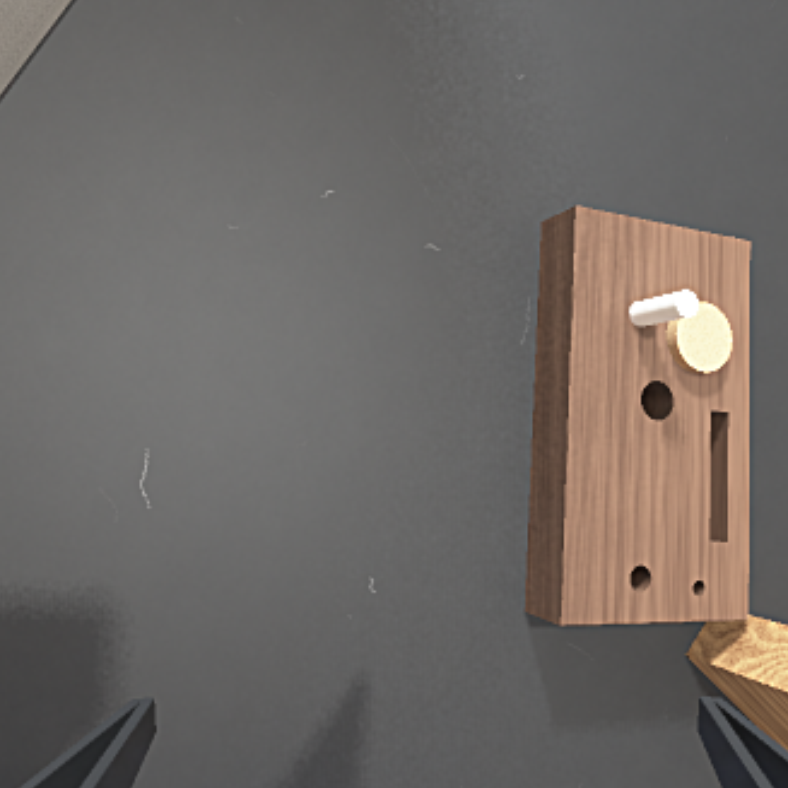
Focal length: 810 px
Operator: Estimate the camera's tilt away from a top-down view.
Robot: 20 deg.
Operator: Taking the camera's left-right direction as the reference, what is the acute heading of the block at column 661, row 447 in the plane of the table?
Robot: 86 deg.
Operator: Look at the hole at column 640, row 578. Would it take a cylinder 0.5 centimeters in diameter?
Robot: Yep.
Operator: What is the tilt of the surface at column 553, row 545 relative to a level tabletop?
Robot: 88 deg.
